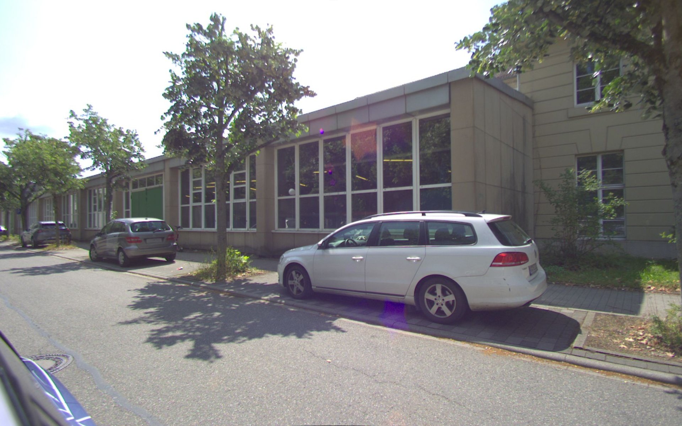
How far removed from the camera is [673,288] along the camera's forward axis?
20.0ft

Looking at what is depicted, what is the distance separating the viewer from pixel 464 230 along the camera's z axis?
4.65 m

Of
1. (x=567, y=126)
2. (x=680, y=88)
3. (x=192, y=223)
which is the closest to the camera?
(x=680, y=88)

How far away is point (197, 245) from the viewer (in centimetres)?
1677

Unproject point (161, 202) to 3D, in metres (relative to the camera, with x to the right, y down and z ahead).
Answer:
(-9.57, -0.50, 19.49)

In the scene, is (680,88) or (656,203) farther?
(656,203)

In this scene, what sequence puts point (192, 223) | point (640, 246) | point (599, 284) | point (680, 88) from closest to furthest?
point (680, 88) → point (599, 284) → point (640, 246) → point (192, 223)

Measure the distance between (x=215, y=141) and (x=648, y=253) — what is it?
12982 mm

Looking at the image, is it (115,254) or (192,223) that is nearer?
(115,254)

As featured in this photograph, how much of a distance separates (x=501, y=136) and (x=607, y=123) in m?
4.51

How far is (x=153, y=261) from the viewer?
1280 cm

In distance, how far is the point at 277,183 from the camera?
13321mm

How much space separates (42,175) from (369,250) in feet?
73.8

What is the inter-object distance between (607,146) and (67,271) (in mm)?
17354

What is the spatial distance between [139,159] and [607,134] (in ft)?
61.0

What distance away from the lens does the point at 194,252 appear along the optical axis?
15572 millimetres

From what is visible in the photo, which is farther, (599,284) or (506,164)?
(506,164)

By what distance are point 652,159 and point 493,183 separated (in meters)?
5.75

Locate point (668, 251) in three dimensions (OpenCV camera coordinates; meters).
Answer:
(9.68, 1.12, 10.31)

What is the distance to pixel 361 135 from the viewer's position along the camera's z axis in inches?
624

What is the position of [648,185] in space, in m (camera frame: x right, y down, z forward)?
(9.40, -0.76, 10.65)

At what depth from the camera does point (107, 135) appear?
52.0ft

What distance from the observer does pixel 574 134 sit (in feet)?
38.9
